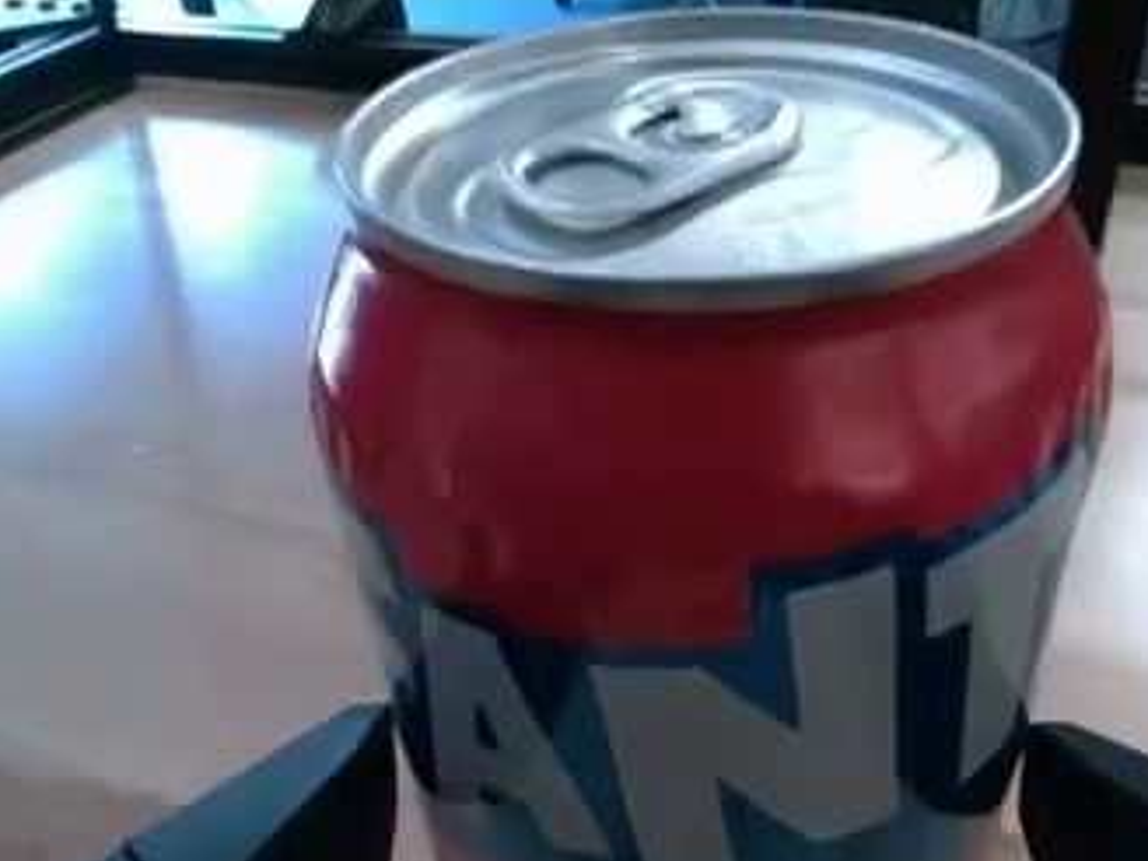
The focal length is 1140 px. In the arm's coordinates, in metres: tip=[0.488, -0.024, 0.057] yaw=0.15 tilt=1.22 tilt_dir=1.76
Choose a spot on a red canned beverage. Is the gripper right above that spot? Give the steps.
Red canned beverage: pixel (715, 344)
Going straight down, the gripper lands at: (737, 761)
Error right in the image ≈ 0.000 m
Error up in the image ≈ -0.009 m (measured parallel to the ground, though from here the point appears above the landing spot)
Image right, in the arm's axes = (cos(yaw), sin(yaw)) = (cos(0.15), sin(0.15)) = (0.989, 0.149)
Image up, in the arm's axes = (-sin(yaw), cos(yaw)) = (-0.149, 0.989)
Move = error right × image right + error up × image up = 0.000 × (0.989, 0.149) + (-0.009) × (-0.149, 0.989) = (0.001, -0.009) m
New position = tip + move = (0.488, -0.024) + (0.001, -0.009) = (0.489, -0.033) m
Length of the move = √(0.001² + (-0.009)²) = 0.009 m
Lined up (within 0.02 m)? 0.009 < 0.02, so yes
